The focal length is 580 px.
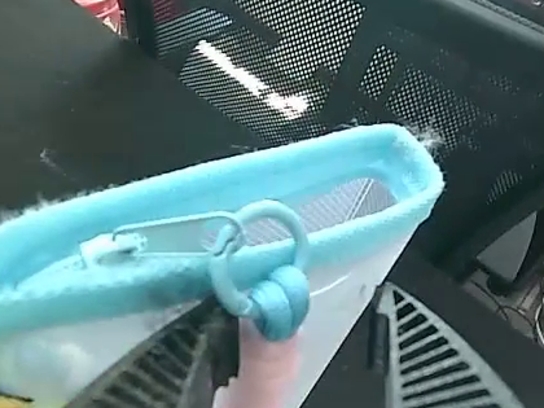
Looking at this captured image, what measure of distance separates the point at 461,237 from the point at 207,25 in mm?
300

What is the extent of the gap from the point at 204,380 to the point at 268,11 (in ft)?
1.411

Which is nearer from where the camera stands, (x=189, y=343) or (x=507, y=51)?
(x=189, y=343)

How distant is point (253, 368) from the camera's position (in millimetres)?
138

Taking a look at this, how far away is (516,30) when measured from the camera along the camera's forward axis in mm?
382

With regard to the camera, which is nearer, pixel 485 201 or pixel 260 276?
pixel 260 276

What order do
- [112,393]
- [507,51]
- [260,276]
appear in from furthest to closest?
[507,51] > [260,276] > [112,393]

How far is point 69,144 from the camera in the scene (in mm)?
418

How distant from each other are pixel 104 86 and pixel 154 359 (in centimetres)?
41.1

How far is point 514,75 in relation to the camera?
1.318ft

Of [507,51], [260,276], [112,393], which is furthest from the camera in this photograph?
[507,51]

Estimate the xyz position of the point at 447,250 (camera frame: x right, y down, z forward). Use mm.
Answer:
(162, 43, 531)

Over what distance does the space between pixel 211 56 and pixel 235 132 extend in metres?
0.105

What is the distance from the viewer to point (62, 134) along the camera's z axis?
42.3 cm

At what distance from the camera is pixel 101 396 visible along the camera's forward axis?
94 millimetres

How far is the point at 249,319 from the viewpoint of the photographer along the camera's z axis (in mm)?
127

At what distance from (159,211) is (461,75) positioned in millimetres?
347

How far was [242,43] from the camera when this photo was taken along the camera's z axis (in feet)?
1.734

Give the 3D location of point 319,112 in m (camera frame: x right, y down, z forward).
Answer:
(0.043, -0.083, 0.526)

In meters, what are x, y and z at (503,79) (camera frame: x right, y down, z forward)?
(0.164, -0.088, 0.409)

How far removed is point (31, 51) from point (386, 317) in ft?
1.475

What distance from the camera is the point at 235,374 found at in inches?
5.15

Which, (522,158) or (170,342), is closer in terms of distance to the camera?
(170,342)
